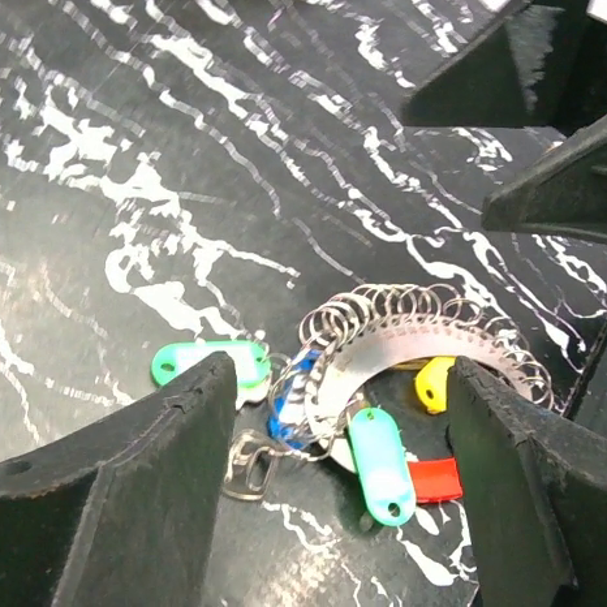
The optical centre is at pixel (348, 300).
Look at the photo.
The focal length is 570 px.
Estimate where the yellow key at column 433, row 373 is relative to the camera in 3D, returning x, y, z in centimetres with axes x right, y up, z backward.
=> (4.3, -3.7, -28.2)
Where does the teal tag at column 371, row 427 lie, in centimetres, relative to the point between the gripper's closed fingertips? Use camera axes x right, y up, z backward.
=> (1.3, -3.7, -9.1)
